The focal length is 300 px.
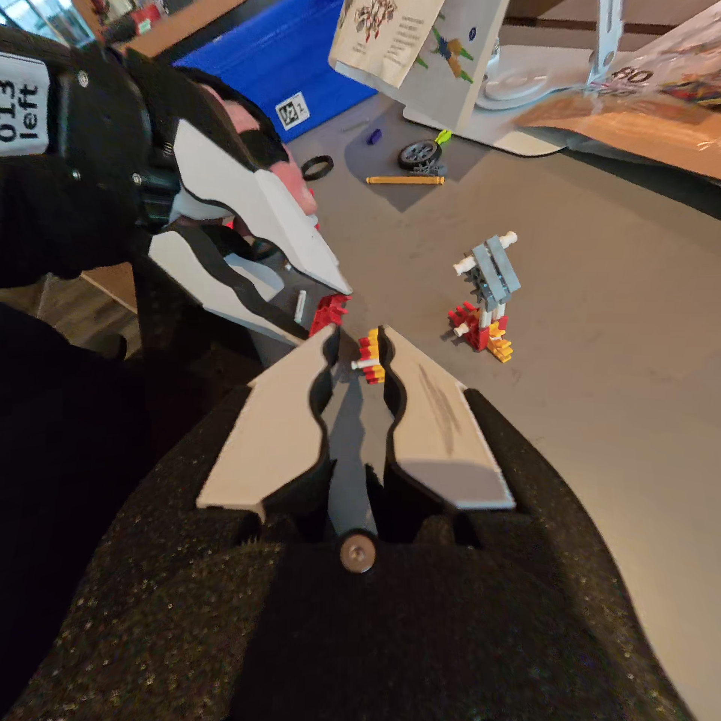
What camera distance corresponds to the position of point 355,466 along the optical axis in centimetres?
18.5

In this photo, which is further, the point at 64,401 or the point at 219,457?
the point at 64,401

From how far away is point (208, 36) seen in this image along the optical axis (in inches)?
25.60

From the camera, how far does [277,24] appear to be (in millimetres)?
486

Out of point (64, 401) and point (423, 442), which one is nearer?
point (423, 442)

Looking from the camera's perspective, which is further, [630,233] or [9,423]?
[630,233]

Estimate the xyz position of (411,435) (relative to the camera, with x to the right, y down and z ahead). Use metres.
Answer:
(0.013, 0.019, 0.079)

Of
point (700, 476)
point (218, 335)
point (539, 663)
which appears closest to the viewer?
point (539, 663)

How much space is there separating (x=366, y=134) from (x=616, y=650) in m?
0.486

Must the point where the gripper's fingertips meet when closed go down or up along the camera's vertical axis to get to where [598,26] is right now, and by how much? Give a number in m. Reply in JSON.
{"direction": "up", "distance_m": 0.262}

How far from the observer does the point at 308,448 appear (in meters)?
0.075

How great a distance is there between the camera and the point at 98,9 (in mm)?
2459

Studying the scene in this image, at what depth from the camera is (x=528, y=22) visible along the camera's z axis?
412 millimetres

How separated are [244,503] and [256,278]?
154 mm

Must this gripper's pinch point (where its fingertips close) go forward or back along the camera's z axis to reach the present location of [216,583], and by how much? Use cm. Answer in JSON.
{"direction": "back", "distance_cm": 10.5}

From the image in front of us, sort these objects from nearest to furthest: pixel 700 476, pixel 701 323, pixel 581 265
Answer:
1. pixel 700 476
2. pixel 701 323
3. pixel 581 265

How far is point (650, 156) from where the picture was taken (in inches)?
8.23

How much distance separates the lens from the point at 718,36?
10.65 inches

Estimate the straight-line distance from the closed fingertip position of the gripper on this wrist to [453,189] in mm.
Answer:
218

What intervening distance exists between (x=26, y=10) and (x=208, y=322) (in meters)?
6.261

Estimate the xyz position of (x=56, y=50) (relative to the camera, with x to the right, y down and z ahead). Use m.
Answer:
(-0.139, -0.141, 0.138)

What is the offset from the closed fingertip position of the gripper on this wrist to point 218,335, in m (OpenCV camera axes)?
(-0.119, -0.006, 0.100)

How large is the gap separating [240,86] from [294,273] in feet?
0.927

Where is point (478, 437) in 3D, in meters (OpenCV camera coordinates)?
(0.031, 0.020, 0.079)

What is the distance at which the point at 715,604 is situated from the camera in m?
0.116

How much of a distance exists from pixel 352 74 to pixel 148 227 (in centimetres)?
29.4

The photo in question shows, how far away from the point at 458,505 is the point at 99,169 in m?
0.213
